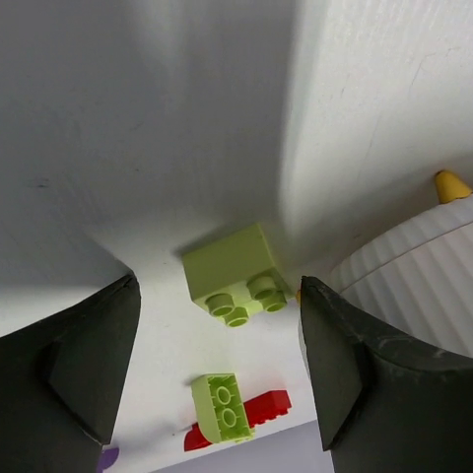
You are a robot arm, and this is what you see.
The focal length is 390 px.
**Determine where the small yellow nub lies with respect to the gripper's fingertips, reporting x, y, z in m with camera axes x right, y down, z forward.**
(0.085, -0.037, -0.010)

